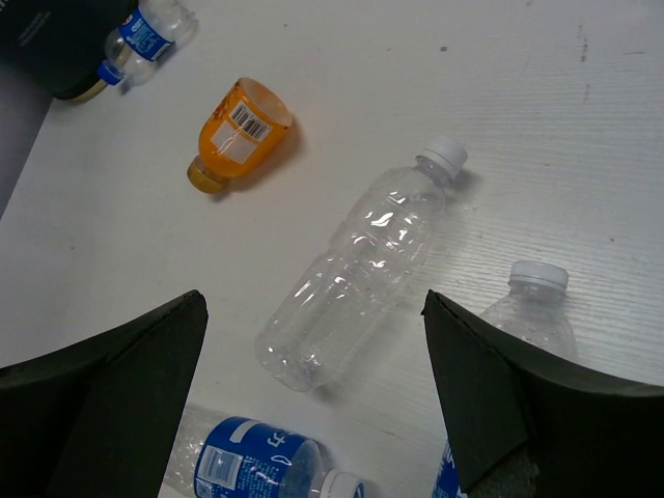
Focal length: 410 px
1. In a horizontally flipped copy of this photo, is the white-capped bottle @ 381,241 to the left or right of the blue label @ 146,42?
Left.
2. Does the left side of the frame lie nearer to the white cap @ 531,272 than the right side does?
No.
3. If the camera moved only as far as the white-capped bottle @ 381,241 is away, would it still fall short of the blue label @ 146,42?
Yes.
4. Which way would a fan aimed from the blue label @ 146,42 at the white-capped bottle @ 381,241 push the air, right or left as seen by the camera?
Right.
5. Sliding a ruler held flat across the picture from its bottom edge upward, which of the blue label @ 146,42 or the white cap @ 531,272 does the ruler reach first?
The white cap.
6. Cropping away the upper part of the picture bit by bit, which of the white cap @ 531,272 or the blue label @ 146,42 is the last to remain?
The white cap.
